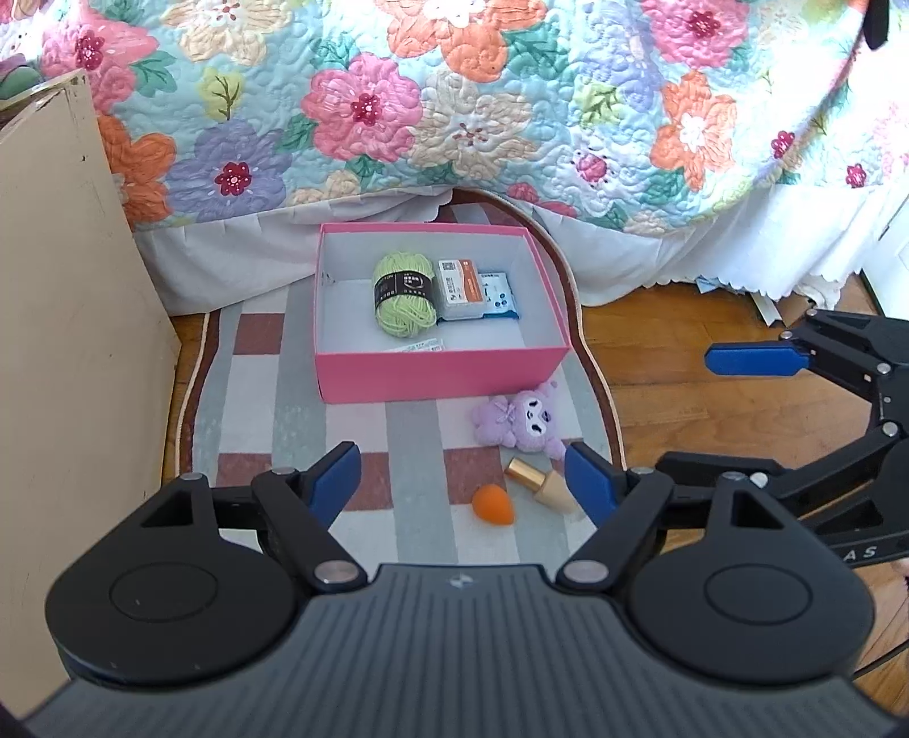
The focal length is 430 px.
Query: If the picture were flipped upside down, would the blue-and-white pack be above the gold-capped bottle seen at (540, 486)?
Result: no
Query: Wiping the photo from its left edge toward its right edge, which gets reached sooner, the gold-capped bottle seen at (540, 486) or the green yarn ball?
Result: the green yarn ball
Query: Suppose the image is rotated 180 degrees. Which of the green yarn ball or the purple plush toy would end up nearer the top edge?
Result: the purple plush toy
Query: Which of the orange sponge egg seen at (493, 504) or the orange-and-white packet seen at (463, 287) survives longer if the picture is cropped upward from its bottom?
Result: the orange-and-white packet
